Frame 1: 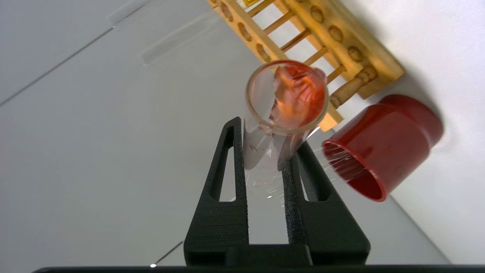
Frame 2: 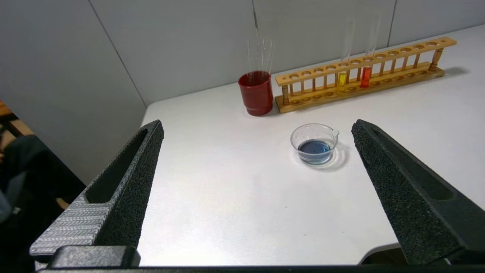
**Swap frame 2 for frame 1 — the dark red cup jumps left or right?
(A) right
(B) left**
(A)

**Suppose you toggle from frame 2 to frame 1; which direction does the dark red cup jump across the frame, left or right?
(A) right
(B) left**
(A)

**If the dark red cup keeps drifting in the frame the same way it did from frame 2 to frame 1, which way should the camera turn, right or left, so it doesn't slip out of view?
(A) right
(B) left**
(A)

